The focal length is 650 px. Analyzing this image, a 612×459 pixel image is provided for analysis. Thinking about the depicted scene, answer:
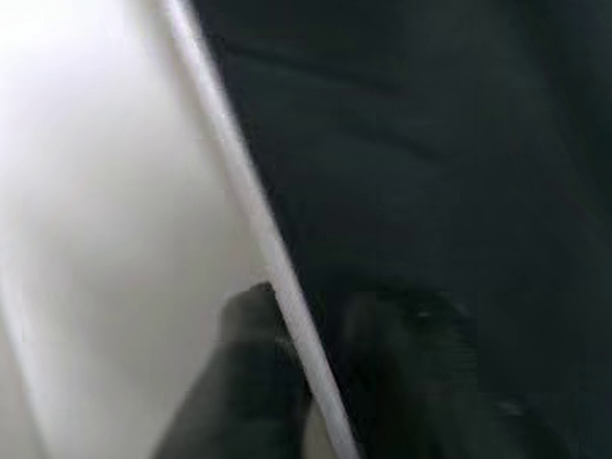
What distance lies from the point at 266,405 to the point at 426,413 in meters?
0.016

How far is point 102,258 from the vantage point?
0.134 metres

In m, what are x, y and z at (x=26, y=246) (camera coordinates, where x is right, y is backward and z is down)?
(-0.061, -0.137, 0.004)

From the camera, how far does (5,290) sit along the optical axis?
0.441 feet

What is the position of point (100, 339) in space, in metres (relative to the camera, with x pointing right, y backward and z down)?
(-0.042, -0.129, 0.023)

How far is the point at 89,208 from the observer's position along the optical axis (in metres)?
0.137

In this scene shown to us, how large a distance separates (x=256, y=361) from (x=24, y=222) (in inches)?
3.54

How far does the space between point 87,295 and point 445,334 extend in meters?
0.086

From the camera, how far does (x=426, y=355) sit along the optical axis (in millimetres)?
69

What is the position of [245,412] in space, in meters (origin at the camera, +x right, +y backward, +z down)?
(-0.006, -0.065, 0.019)

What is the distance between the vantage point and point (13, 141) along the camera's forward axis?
0.143 meters

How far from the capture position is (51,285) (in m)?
0.134

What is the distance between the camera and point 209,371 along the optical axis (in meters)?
0.071

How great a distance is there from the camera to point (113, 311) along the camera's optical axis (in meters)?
0.130

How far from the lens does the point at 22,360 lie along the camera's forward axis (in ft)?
0.424

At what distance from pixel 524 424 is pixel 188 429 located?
0.109 feet
